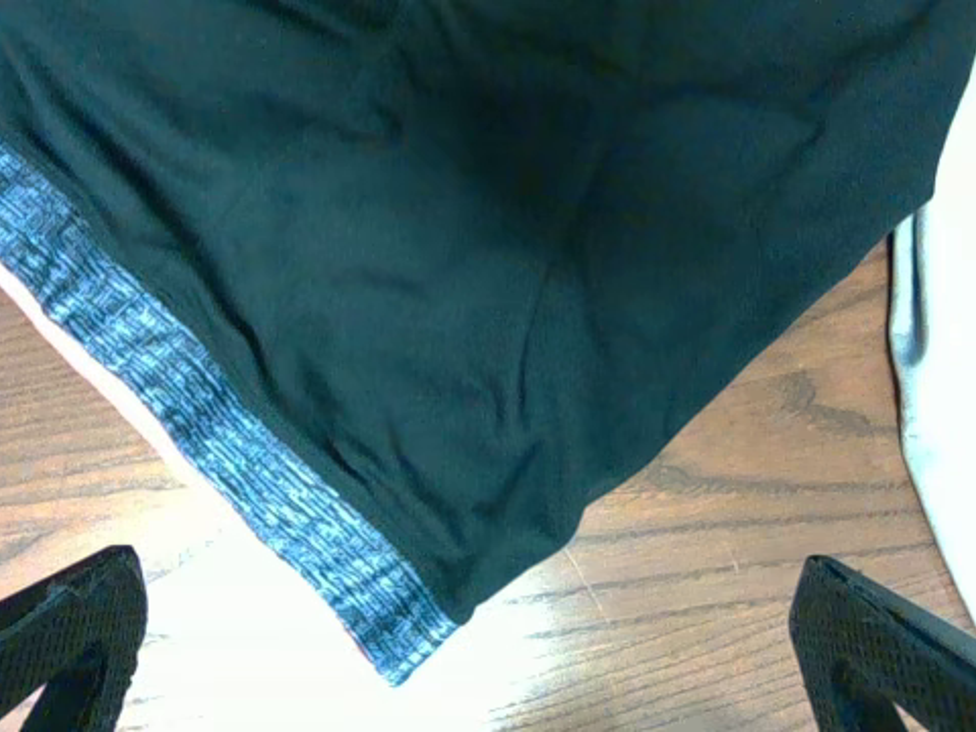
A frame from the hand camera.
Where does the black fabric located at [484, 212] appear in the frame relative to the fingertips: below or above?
Above
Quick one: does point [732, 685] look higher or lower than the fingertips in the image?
Lower
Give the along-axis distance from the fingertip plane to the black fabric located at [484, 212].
About 20.6 centimetres
